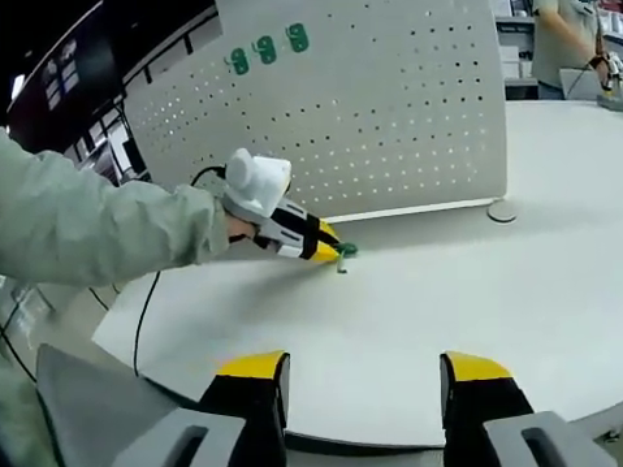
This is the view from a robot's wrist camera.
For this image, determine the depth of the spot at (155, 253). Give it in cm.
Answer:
About 27.8 cm.
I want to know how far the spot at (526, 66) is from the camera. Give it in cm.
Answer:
About 147.7 cm.
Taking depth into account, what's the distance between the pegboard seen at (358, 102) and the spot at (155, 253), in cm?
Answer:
About 32.6 cm.
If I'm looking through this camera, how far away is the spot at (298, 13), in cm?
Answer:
About 29.2 cm.
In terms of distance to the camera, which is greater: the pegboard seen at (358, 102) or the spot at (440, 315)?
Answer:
The pegboard seen at (358, 102).
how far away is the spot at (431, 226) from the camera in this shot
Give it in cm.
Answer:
About 38.8 cm.
